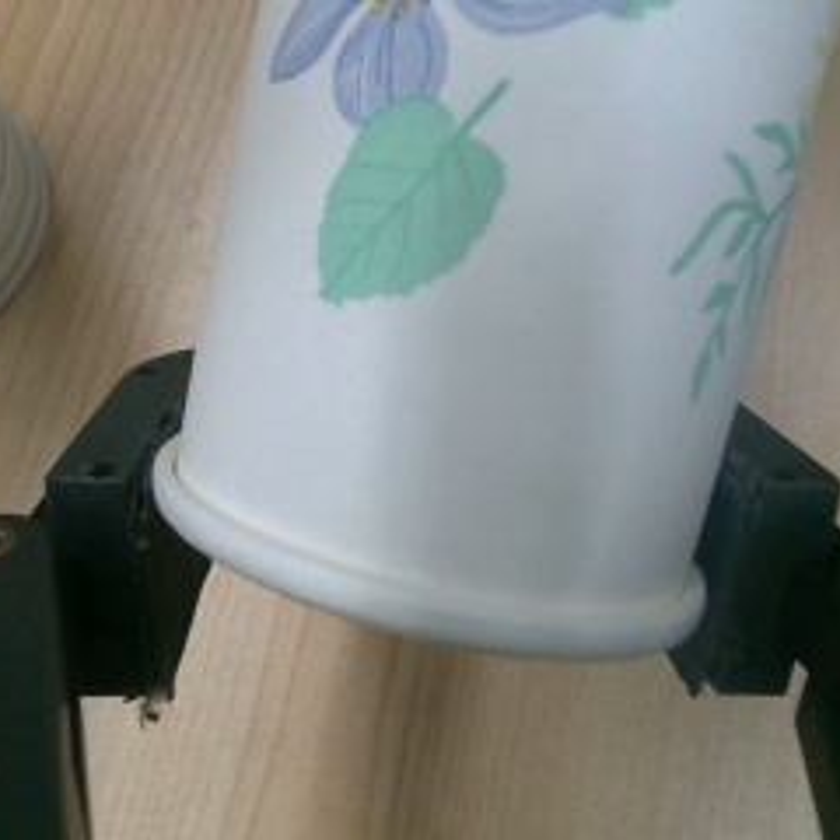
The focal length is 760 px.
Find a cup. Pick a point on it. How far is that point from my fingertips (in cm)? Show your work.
Where the fingertips would meet: at (428, 433), depth ≈ 11.2 cm
Cup: at (495, 316), depth ≈ 6.3 cm
Ahead = object depth - fingertip depth = 6.3 - 11.2 = -4.9 cm
Right of the fingertips ≈ 0.1 cm
Down from the fingertips ≈ -1.1 cm
Distance = √(ahead² + right² + down²) = √((-4.9)² + 0.1² + (-1.1)²) = 5.0 cm
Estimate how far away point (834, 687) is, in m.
0.074
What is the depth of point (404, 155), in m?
0.063
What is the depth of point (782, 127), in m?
0.065
